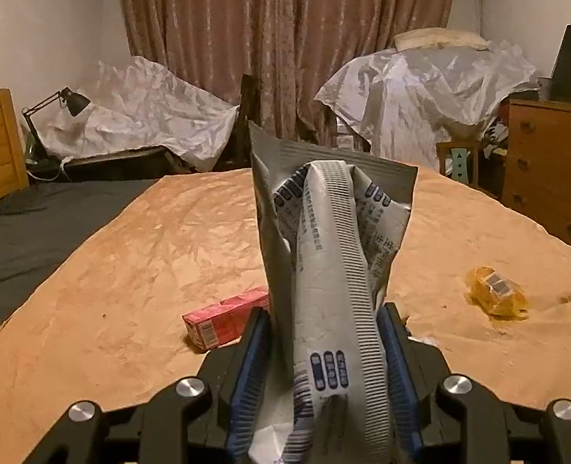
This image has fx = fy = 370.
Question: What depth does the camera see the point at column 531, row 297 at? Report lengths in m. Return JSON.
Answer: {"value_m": 0.456}

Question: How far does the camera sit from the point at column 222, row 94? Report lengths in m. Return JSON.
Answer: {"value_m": 2.582}

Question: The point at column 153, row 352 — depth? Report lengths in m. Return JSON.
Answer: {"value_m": 0.443}

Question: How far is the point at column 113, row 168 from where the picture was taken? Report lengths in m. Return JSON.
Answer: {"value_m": 1.699}

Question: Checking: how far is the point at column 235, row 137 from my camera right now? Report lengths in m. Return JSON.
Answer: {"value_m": 2.323}

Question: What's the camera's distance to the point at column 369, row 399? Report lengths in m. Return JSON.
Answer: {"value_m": 0.087}

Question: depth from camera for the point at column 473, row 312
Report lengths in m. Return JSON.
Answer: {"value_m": 0.447}

